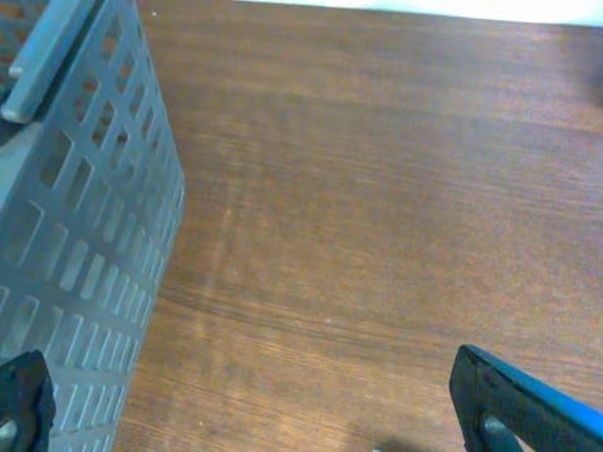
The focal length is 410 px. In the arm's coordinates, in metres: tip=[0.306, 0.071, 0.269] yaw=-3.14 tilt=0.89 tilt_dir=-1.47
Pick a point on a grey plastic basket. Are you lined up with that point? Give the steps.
Grey plastic basket: pixel (39, 278)
Where the gripper would land if lowered straight down: (292, 402)
Gap right in the image ≈ -0.108 m
Gap up in the image ≈ 0.046 m
Image right, in the arm's axes = (cos(yaw), sin(yaw)) = (cos(-3.14), sin(-3.14)) = (-1.000, -0.002)
Image up, in the arm's axes = (-sin(yaw), cos(yaw)) = (0.002, -1.000)
Move = gap right × image right + gap up × image up = -0.108 × (-1.000, -0.002) + 0.046 × (0.002, -1.000) = (0.108, -0.046) m
Goal = tip + move = (0.306, 0.071) + (0.108, -0.046) = (0.414, 0.025) m
Length of the move = √(0.108² + (-0.046)²) = 0.117 m
Lined up (within 0.02 m)? 0.117 ≥ 0.02, so no
